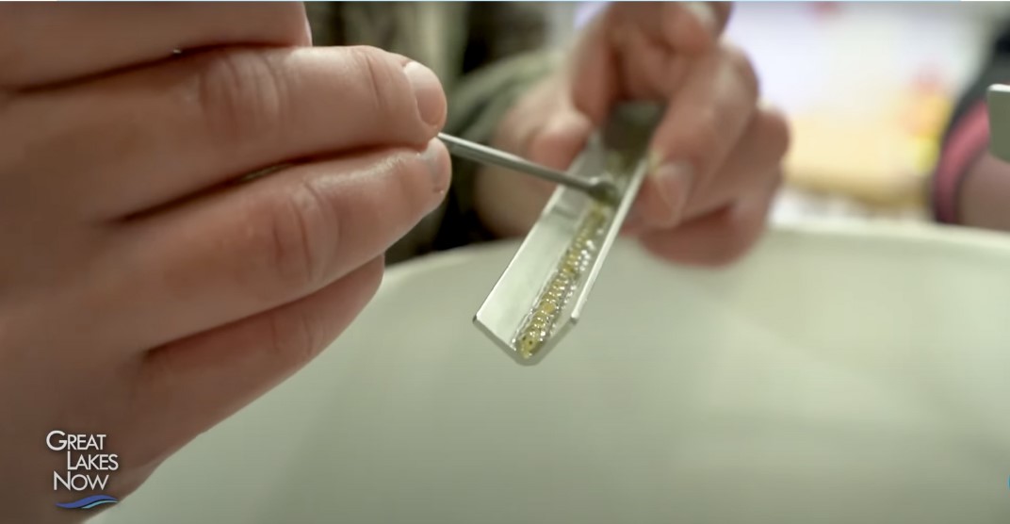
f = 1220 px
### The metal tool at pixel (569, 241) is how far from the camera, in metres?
Approximately 0.235 metres.

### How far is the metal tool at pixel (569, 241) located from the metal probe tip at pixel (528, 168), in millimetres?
I'd say 17 millimetres.

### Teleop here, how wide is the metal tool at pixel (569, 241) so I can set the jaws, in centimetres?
1.4 centimetres or so.

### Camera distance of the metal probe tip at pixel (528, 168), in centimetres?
Approximately 24.0 centimetres.

